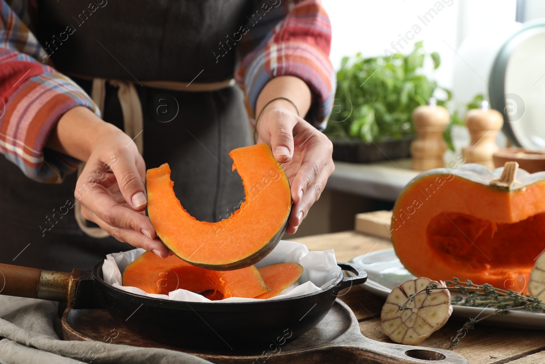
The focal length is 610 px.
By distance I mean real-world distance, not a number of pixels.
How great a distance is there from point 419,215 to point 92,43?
68cm

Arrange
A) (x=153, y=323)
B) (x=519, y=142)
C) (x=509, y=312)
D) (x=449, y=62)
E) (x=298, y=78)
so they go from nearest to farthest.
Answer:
(x=153, y=323)
(x=509, y=312)
(x=298, y=78)
(x=519, y=142)
(x=449, y=62)

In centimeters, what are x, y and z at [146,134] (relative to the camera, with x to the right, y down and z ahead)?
(-25, -9, 120)

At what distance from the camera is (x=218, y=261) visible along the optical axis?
720mm

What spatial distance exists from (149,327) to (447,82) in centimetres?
249

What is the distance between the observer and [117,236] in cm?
82

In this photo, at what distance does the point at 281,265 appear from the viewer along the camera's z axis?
2.72 ft

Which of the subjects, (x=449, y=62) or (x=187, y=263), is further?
(x=449, y=62)

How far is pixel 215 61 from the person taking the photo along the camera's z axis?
1.23 metres

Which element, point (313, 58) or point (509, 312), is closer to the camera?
point (509, 312)

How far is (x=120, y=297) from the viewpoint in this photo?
0.69 meters

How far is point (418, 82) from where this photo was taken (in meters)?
2.40

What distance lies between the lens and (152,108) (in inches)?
47.3

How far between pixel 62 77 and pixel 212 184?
0.41 metres

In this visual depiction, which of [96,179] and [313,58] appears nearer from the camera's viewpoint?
[96,179]

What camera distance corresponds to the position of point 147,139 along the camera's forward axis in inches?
47.4

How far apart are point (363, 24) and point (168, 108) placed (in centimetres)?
178

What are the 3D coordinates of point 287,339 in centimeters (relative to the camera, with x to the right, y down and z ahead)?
(2, 19, 73)

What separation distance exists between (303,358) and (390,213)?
2.90 feet

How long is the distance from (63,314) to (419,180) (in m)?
0.57

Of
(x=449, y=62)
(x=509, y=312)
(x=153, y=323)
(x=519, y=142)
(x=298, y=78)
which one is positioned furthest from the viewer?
(x=449, y=62)

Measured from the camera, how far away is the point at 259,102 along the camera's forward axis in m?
1.12

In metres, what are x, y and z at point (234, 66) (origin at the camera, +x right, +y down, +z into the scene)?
(-0.08, -0.24, 1.29)
